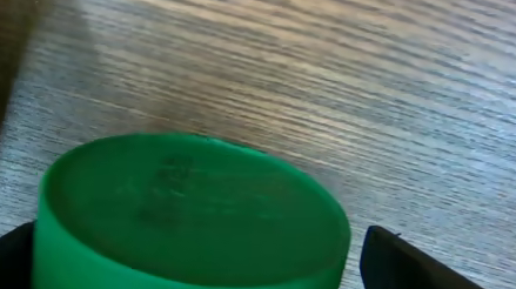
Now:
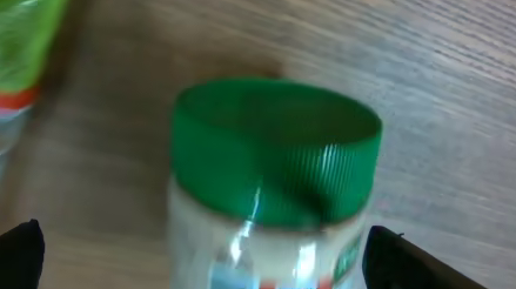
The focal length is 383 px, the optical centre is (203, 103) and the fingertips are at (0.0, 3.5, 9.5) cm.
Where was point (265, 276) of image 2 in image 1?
out of view
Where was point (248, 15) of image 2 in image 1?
[222, 57]
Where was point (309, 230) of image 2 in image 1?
out of view
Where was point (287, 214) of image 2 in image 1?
out of view
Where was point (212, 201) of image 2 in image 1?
out of view
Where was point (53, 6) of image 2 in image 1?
out of view
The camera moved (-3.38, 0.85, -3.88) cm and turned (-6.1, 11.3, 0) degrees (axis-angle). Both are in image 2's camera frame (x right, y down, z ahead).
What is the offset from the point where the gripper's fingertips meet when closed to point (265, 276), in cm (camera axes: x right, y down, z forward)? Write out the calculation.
Match in image 1: out of view, so can't triangulate
Depth by eye ≈ 10.3 cm
Right of the camera = (x - centre x) * depth / focal length = (265 - 203) * 10.3 / 383 = 1.7 cm
Down from the camera = (y - centre y) * depth / focal length = (276 - 103) * 10.3 / 383 = 4.7 cm
Offset = (right, down, depth) - fingertips = (1.7, 4.7, 10.3) - (0.0, 3.5, 9.5) = (1.7, 1.2, 0.8) cm
Between the fingers? maybe
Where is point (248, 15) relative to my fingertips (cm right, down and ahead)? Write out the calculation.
Match in image 1: (222, 57)
Lens distortion: small
Corrected for the turn = (222, 57) rotated by (6.1, -11.3, 0) degrees = (146, 14)
Disparity in x = 146 - 248 = -102 px
Pixels from centre = 146 - 203 = -57 px
Depth = (focal length * move right - pixels from centre * move ahead) / disparity = (383 * (-3.38) - (-57) * (-3.88)) / (-102) = (-1294.54 - 221.16) / (-102) = -1515.7 / (-102) = 14.9 cm
Right of the camera = (x - centre x) * depth / focal length = (248 - 203) * 14.9 / 383 = 1.8 cm
Down from the camera = (y - centre y) * depth / focal length = (15 - 103) * 14.9 / 383 = -3.4 cm
Offset = (right, down, depth) - fingertips = (1.8, -3.4, 14.9) - (0.0, 3.5, 9.5) = (1.8, -6.9, 5.4) cm
Between the fingers? no
